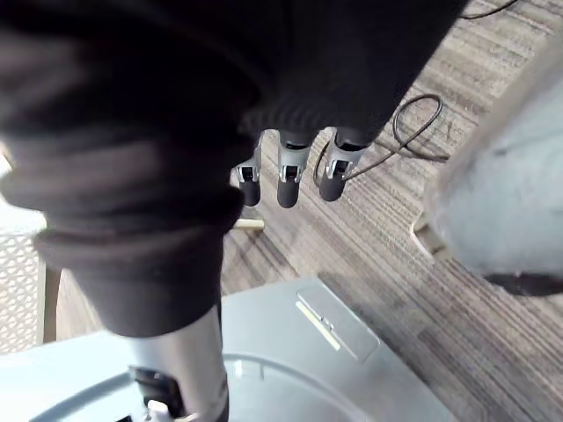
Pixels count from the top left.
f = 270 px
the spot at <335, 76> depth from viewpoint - 0.071 m
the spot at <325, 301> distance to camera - 0.515 m
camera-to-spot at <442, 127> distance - 0.420 m
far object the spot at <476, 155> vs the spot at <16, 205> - the spot at <476, 155>
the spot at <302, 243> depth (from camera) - 0.589 m
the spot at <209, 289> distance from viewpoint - 0.067 m
